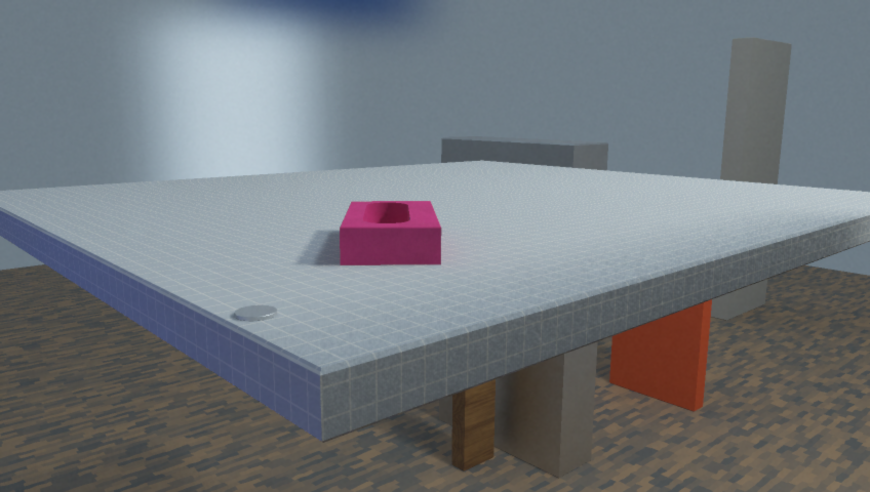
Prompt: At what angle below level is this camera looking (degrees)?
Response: roughly 11°

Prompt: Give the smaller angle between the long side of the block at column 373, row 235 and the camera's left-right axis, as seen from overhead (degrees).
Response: roughly 87°

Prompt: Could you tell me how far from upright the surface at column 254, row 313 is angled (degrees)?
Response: roughly 88°

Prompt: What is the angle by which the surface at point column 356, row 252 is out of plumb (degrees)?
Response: roughly 0°

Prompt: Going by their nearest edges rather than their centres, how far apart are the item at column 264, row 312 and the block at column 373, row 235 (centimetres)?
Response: roughly 10 cm

